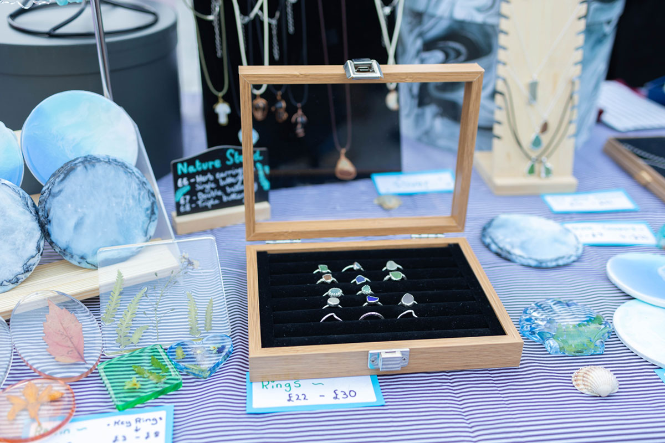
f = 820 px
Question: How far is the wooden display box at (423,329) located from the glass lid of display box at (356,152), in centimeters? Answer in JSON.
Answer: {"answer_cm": 29.7}

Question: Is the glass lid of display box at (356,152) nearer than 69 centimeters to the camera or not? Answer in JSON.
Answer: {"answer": false}

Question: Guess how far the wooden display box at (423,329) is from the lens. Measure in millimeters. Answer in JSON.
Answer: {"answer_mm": 628}

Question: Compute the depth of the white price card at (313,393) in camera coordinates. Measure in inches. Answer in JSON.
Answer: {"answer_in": 23.8}

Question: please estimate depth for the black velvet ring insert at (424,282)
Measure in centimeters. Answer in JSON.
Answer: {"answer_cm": 67.7}

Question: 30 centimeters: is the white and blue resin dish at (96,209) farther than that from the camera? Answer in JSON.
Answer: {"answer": true}

